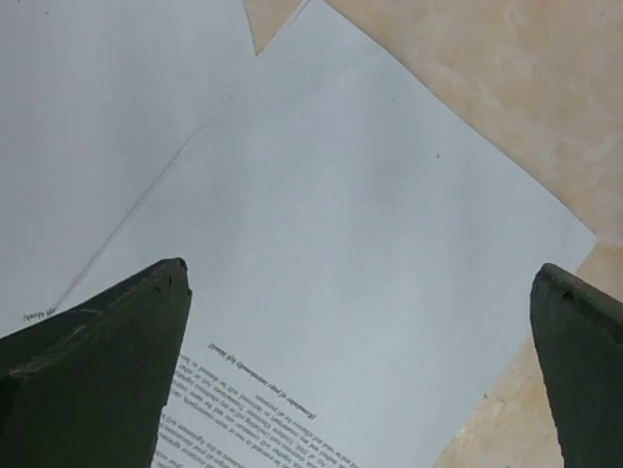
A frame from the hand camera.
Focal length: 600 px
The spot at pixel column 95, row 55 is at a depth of 295 mm.
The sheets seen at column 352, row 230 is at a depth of 315 mm.
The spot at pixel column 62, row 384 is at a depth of 92 mm.
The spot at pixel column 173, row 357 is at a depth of 142 mm.
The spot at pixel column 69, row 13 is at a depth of 292 mm.
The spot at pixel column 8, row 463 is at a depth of 80 mm.
